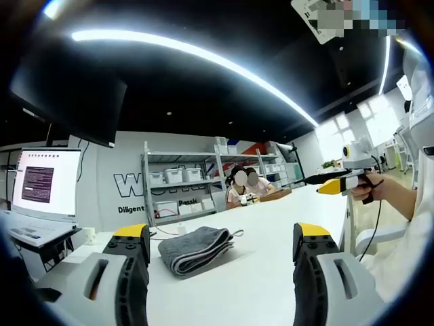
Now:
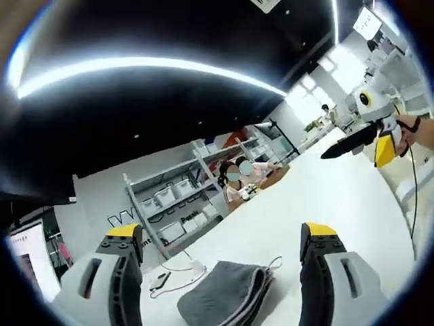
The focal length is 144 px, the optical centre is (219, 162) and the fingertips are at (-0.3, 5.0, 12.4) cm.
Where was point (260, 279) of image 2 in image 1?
[224, 236]
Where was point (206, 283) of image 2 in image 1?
[188, 235]
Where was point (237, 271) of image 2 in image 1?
[212, 231]
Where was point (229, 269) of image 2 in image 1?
[207, 230]
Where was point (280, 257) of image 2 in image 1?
[242, 232]
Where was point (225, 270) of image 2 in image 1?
[204, 230]
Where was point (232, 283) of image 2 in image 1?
[206, 236]
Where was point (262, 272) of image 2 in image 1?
[227, 233]
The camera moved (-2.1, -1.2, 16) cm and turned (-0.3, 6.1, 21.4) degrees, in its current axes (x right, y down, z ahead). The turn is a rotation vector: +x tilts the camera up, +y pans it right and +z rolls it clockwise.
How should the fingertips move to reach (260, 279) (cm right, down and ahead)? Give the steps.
Same point in image 1: (224, 236)
Lens distortion: too large to triangulate
Estimated depth ≈ 16.6 cm
Right of the camera ≈ 6.4 cm
Down from the camera ≈ 18.5 cm
Offset = (right, down, depth) - fingertips = (6.4, 18.5, 16.6) - (-0.3, 5.0, 12.4) = (6.7, 13.5, 4.2) cm
Between the fingers? no
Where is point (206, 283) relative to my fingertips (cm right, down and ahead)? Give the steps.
Same point in image 1: (188, 235)
Lens distortion: too large to triangulate
Estimated depth ≈ 22.7 cm
Right of the camera ≈ -2.9 cm
Down from the camera ≈ 26.0 cm
Offset = (right, down, depth) - fingertips = (-2.9, 26.0, 22.7) - (-0.3, 5.0, 12.4) = (-2.6, 21.0, 10.3) cm
Between the fingers? no
